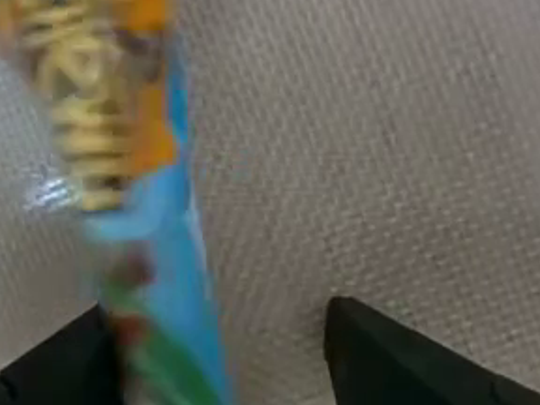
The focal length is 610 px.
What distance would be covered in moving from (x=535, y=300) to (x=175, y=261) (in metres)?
0.066

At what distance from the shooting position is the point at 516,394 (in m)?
0.073

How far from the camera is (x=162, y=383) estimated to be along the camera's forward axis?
0.299 feet

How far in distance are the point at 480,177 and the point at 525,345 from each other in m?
0.032

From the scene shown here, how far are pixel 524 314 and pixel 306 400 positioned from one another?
0.042 meters

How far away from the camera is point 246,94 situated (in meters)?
0.111

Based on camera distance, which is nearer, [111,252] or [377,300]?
[111,252]

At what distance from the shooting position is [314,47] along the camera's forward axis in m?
0.110

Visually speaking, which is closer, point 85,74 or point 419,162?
point 85,74

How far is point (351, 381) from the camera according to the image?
9.6 cm

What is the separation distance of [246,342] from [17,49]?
66 mm

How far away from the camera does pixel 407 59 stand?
11.1 centimetres

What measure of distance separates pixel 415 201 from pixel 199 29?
4.9cm

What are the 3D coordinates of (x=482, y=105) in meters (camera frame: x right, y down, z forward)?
(0.036, -0.017, 0.112)

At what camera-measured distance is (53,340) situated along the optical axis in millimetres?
82

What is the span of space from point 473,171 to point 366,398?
4.6 cm

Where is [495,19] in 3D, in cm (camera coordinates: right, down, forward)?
(3.8, -3.1, 11.1)

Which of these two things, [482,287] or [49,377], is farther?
[482,287]

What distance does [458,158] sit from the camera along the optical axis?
112 millimetres

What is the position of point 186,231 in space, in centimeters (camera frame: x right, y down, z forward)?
(-1.3, 0.4, 9.2)

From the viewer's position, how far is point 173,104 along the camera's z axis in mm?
93
